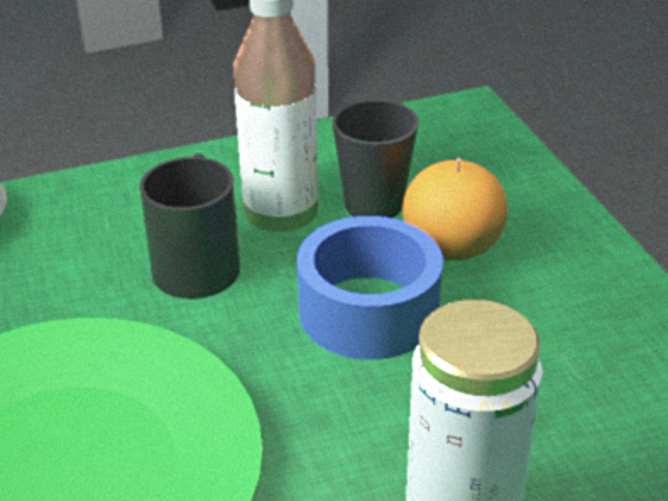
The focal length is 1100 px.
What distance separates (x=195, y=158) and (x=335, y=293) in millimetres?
157

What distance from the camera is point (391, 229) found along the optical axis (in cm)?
78.5

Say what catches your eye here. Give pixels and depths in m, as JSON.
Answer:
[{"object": "jar", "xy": [470, 429], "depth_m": 0.552}, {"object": "mug", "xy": [193, 234], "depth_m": 0.763}]

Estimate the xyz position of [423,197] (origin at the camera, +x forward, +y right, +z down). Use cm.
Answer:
(79.8, 6.3, -3.8)

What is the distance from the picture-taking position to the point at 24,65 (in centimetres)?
249.1

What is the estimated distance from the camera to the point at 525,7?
2.660 metres

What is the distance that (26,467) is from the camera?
666 millimetres

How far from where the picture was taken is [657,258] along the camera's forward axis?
1909 mm

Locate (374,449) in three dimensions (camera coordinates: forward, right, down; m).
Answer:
(0.687, 0.025, 0.122)

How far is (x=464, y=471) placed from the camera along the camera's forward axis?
0.572m

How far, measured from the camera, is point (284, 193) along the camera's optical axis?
84.1 centimetres

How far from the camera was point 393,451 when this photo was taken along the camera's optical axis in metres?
0.686
